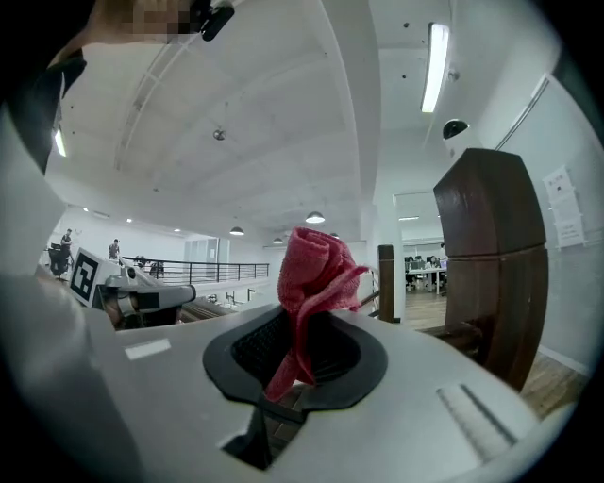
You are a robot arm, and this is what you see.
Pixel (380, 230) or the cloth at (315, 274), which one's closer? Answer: the cloth at (315, 274)
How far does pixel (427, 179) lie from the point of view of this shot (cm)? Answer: 188.1 cm
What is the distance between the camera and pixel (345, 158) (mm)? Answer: 2878 mm
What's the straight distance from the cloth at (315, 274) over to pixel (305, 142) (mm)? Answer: 3086 mm
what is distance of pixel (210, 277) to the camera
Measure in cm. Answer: 518.8 cm
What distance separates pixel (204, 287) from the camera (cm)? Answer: 431.5 cm
